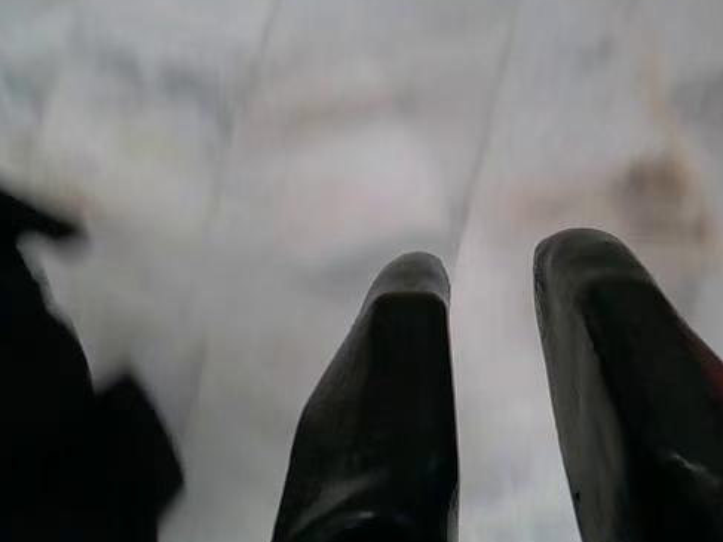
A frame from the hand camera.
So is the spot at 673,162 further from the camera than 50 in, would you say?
No.
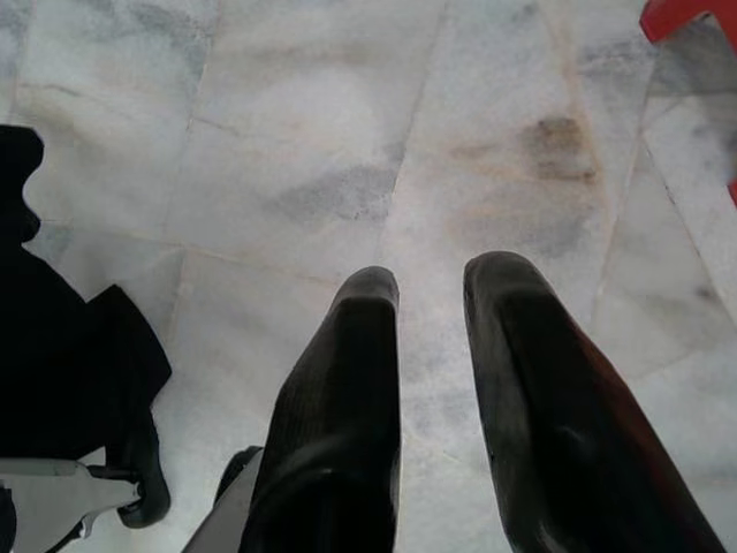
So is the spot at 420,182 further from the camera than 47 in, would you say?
No.
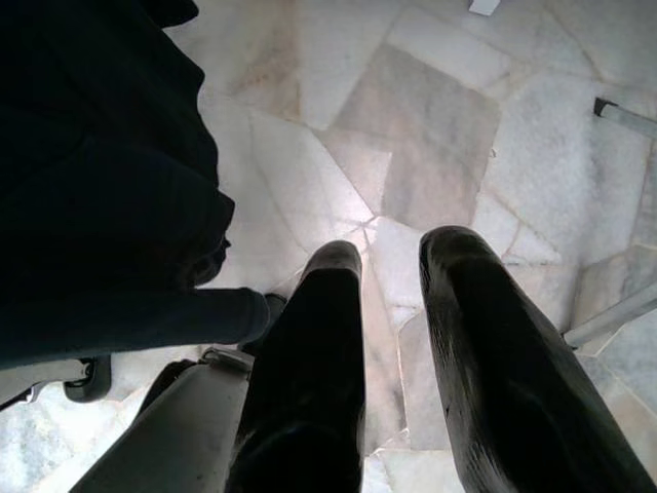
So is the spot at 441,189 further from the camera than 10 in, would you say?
Yes.
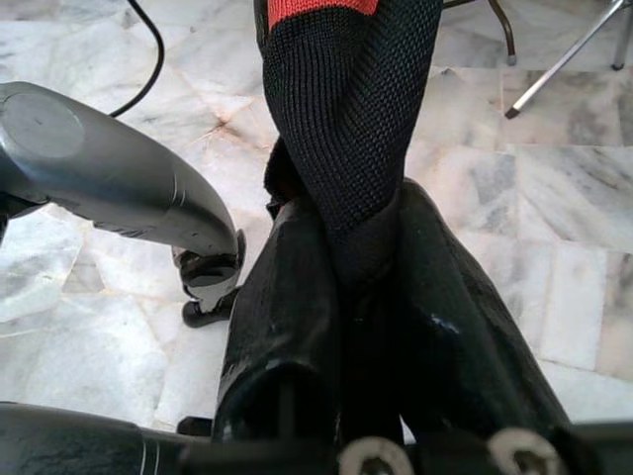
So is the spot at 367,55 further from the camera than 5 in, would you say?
No.
